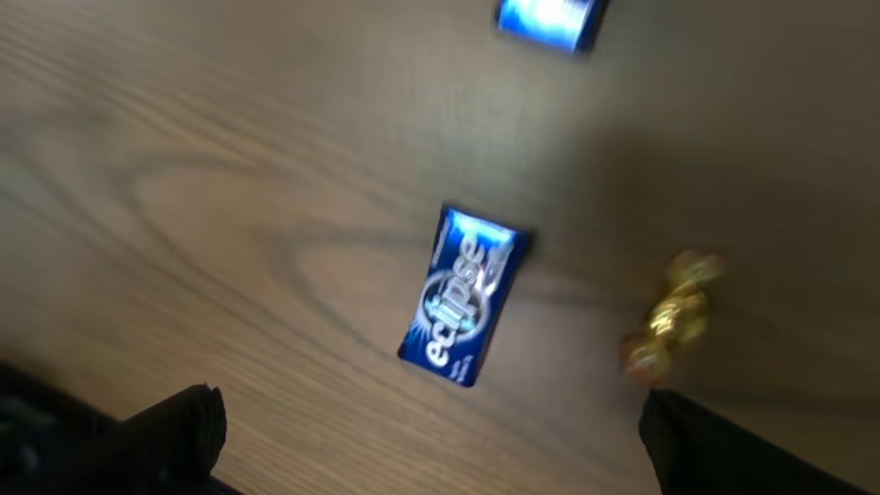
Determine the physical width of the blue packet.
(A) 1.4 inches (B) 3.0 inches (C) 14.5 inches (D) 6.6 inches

(A)

